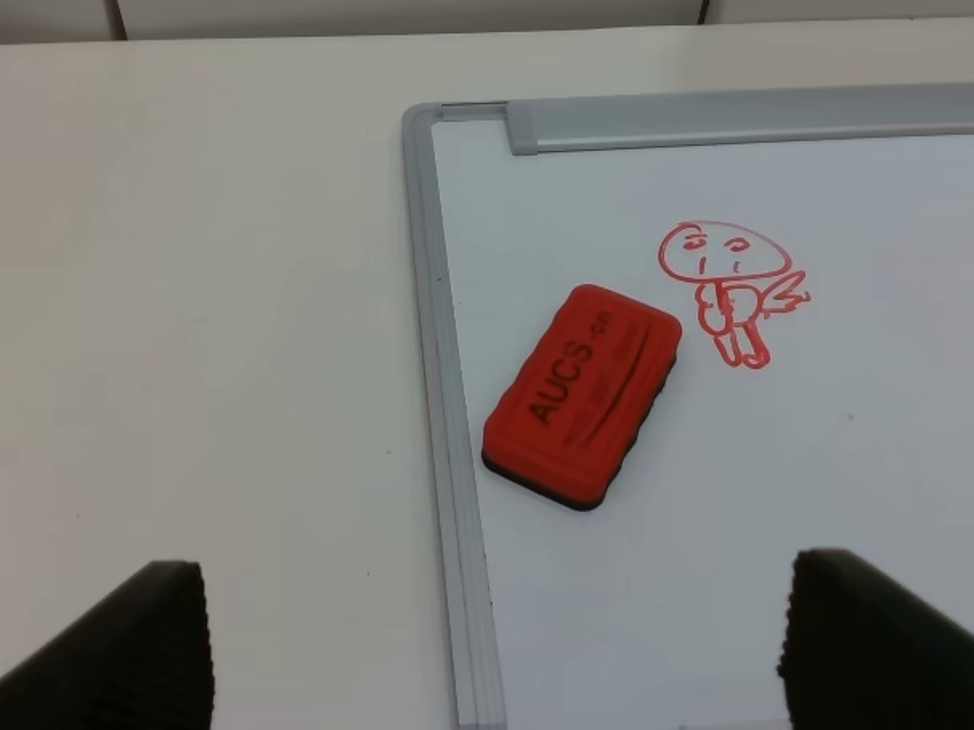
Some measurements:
How far apart are the fingertips and the eraser at [584, 395]?
a: 0.14 m
b: 0.03 m
c: 0.07 m
d: 0.31 m
-> d
